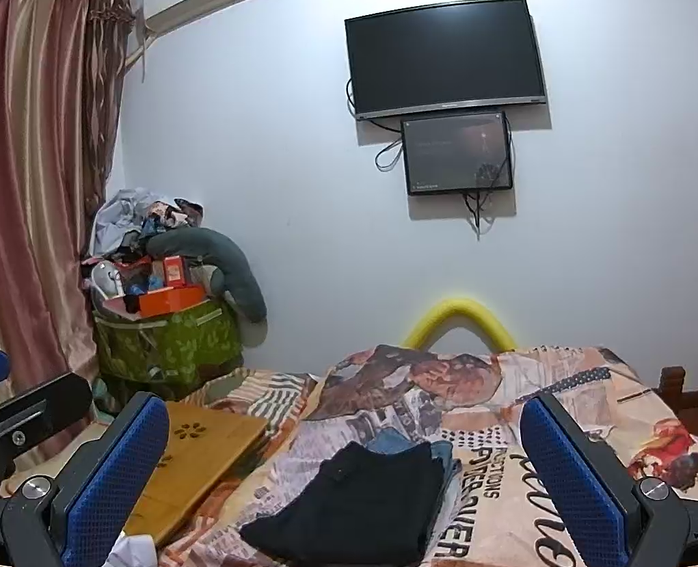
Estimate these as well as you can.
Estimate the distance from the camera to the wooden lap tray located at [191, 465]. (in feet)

2.5 feet.

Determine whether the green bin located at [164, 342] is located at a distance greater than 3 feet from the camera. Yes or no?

Yes.

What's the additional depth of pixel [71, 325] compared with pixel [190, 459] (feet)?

2.7 feet.

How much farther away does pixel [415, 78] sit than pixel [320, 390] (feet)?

1.4 feet.

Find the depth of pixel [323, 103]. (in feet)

5.3 feet.

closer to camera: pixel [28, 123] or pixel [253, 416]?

Pixel [253, 416].

